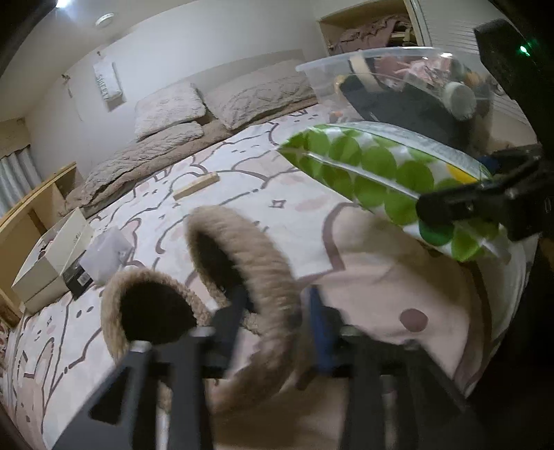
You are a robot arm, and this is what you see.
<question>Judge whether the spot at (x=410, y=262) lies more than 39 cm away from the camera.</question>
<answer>Nope.</answer>
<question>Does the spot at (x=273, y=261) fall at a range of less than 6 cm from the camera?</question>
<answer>Nope.</answer>
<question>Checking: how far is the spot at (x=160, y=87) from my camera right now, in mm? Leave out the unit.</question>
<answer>890</answer>
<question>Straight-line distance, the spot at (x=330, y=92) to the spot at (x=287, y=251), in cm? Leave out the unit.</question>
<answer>32</answer>
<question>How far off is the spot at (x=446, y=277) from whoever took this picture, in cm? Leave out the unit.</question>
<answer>14</answer>
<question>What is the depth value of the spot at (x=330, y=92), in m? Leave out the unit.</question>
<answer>0.33</answer>
